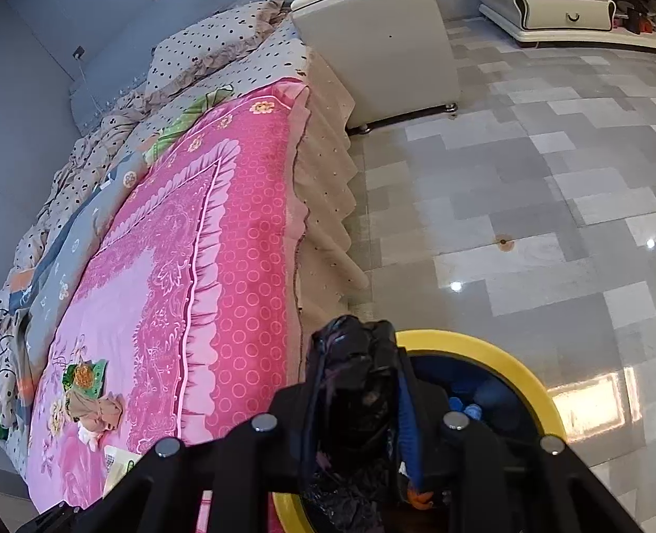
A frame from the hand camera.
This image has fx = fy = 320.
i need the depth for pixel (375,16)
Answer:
around 780 mm
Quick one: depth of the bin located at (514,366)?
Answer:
around 229 mm
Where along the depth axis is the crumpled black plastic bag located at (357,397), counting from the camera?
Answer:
around 97 mm
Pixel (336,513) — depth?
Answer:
around 93 mm
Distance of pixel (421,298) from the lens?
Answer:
around 787 mm
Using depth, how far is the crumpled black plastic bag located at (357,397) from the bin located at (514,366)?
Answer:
around 203 mm
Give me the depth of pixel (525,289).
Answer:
around 675 mm
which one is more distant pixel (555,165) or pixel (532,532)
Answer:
pixel (555,165)
